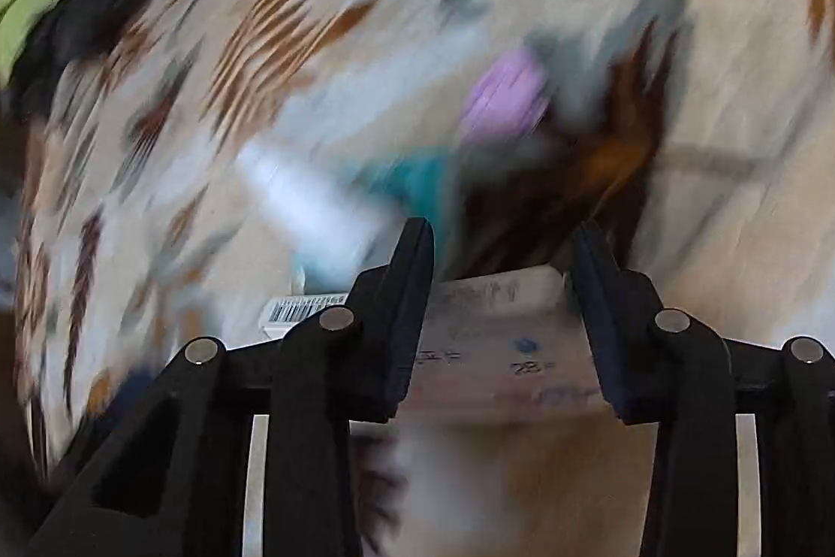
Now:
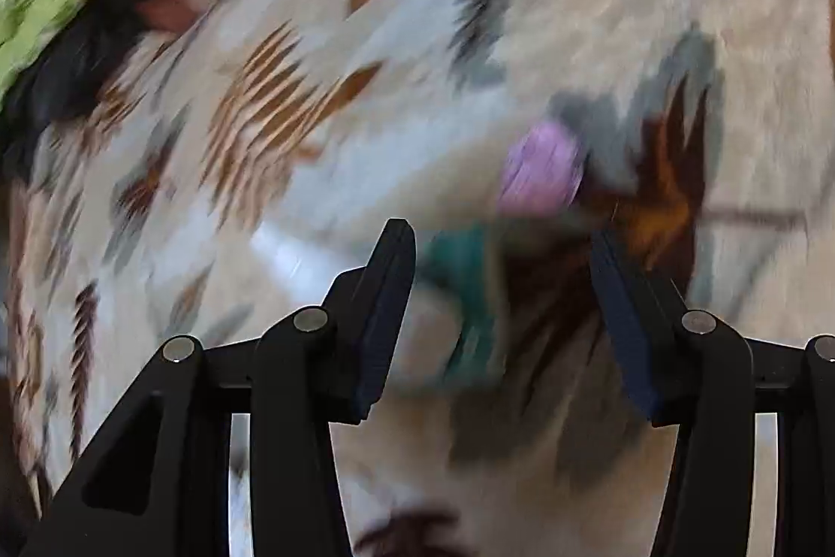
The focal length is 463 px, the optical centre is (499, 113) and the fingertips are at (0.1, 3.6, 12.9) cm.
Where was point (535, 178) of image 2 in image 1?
[496, 106]
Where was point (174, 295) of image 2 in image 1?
[171, 215]
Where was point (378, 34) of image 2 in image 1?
out of view
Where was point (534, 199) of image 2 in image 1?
[493, 126]
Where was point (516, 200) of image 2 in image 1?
[477, 127]
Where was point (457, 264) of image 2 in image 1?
[416, 185]
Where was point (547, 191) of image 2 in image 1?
[506, 119]
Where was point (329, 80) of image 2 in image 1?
[327, 16]
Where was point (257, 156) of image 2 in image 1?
[257, 88]
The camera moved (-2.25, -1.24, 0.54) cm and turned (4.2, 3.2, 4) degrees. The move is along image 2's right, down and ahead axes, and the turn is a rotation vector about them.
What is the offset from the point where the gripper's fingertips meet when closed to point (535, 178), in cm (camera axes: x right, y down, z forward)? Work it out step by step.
In image 1: (496, 106)
Lens distortion: small
With the camera's turn undone = (496, 106) rotated by (-4.2, -3.2, -4) degrees = (471, 141)
Shift in x = 471 - 535 = -64 px
Pixels from centre = 471 - 499 = -28 px
Depth = (focal length * move right - pixels from centre * move ahead) / shift = (463 * (-2.25) - (-28) * 0.54) / (-64) = (-1041.75 - (-15.12)) / (-64) = -1026.63 / (-64) = 16.0 cm
Right of the camera = (x - centre x) * depth / focal length = (535 - 499) * 16.0 / 463 = 1.2 cm
Down from the camera = (y - centre y) * depth / focal length = (178 - 113) * 16.0 / 463 = 2.2 cm
From the fingertips = (right, down, depth) - fingertips = (1.2, 2.2, 16.0) - (0.1, 3.6, 12.9) = (1.1, -1.4, 3.1) cm
Would the fingertips close on that exact spot? no
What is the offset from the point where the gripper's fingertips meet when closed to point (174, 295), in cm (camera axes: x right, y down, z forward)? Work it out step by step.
In image 1: (171, 215)
Lens distortion: too large to triangulate
Estimated depth: about 22.9 cm
Right of the camera: about -21.1 cm
Down from the camera: about 11.8 cm
From the fingertips = (right, down, depth) - fingertips = (-21.1, 11.8, 22.9) - (0.1, 3.6, 12.9) = (-21.2, 8.2, 10.0) cm
Would the fingertips close on that exact spot? no
